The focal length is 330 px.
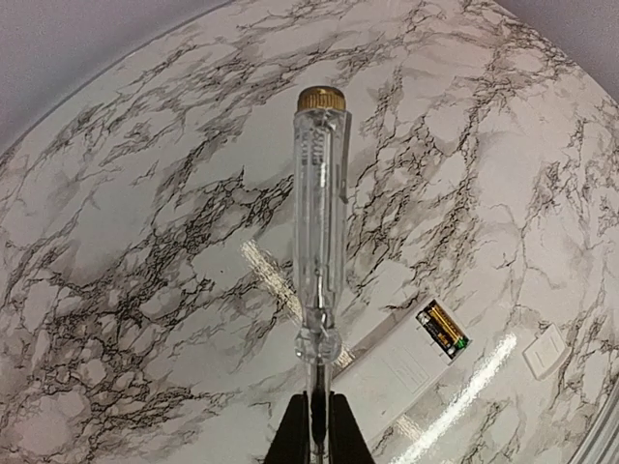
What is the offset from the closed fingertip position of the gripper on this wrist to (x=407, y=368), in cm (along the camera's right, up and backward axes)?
(6.5, -4.1, -12.4)

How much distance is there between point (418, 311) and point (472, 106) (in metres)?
0.254

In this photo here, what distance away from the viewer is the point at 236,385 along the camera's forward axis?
0.225m

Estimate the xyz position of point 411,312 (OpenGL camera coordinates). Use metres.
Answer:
(0.073, -0.057, -0.239)

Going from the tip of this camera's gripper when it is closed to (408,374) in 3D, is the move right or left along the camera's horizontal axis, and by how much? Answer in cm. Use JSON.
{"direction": "right", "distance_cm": 6.6}

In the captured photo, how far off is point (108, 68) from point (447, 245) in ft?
1.562

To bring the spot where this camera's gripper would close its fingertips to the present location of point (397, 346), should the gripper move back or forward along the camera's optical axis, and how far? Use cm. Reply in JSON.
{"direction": "forward", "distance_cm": 13.0}

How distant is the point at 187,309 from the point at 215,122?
0.188 meters

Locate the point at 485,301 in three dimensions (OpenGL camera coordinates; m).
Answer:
(0.146, -0.054, -0.253)

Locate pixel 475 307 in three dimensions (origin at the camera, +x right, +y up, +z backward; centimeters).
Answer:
(13.5, -5.9, -25.1)

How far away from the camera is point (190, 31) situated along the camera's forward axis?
0.371 meters

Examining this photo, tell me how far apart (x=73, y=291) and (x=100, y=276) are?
3.5 centimetres

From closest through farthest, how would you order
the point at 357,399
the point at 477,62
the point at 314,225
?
1. the point at 314,225
2. the point at 357,399
3. the point at 477,62

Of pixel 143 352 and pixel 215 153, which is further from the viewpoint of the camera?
pixel 215 153

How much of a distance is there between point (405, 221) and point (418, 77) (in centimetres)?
19.4

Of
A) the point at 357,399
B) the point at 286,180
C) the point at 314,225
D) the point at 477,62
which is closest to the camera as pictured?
the point at 314,225

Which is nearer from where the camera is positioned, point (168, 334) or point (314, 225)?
point (314, 225)

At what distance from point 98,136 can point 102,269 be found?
16.2cm

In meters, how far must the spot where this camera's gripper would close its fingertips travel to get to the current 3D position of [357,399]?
0.133

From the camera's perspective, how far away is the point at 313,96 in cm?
7.9

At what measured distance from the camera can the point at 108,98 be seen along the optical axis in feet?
1.068

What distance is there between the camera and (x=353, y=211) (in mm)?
278

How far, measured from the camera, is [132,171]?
0.943 feet

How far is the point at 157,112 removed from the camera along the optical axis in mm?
315

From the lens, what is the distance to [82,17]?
11.17 inches

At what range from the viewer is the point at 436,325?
0.234m

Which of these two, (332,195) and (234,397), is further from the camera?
(234,397)
